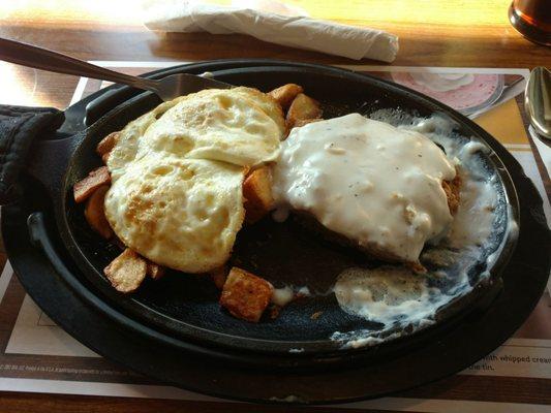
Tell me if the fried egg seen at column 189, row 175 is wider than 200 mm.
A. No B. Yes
A
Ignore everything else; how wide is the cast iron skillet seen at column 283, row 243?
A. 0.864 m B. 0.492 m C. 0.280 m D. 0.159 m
D
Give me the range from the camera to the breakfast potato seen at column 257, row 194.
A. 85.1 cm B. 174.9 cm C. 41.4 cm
C
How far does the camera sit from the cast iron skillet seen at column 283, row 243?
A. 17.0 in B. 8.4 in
A
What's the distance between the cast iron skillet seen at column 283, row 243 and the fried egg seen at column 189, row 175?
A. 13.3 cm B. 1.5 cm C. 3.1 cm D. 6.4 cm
D
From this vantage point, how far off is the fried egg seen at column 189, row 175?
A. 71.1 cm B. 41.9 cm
B
